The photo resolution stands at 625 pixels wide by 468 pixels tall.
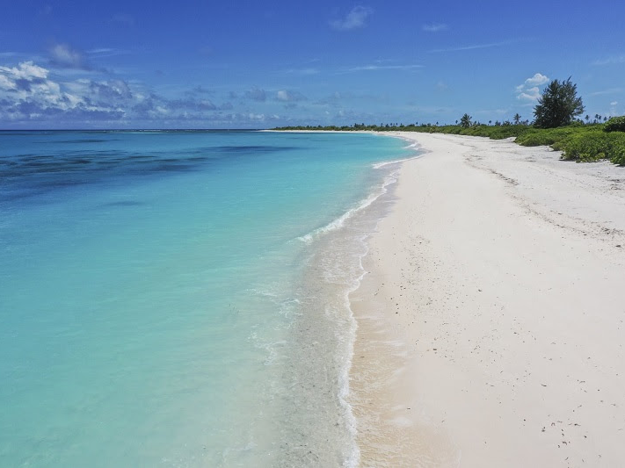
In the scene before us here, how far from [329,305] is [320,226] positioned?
17.3ft

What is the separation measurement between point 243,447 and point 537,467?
260cm

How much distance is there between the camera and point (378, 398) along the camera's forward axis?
4623mm

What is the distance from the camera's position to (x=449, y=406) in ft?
14.3

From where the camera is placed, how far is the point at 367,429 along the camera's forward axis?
4146mm

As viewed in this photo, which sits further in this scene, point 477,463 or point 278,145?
point 278,145

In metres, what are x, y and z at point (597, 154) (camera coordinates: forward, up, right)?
(21.66, 4.10, 14.77)

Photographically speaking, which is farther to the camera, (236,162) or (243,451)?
(236,162)

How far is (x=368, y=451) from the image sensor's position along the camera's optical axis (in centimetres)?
386

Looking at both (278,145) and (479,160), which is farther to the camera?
(278,145)

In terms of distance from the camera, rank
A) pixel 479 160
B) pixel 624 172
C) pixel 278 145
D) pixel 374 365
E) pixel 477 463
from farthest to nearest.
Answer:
pixel 278 145 > pixel 479 160 > pixel 624 172 > pixel 374 365 > pixel 477 463

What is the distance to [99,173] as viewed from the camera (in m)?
28.4

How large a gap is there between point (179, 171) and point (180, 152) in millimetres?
23034

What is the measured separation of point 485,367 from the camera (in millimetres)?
4886

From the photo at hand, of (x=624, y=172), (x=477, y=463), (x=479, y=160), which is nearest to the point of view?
(x=477, y=463)

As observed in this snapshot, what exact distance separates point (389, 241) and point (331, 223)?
8.89 ft

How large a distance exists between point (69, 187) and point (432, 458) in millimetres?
22885

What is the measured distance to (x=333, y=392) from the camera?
4.76m

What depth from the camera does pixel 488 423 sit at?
13.2 feet

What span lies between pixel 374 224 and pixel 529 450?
28.3 ft

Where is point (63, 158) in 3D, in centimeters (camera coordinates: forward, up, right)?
(4133, 729, -2397)

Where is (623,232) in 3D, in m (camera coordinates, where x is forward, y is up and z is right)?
(8.90, 0.04, 6.64)

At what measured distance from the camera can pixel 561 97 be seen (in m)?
49.9
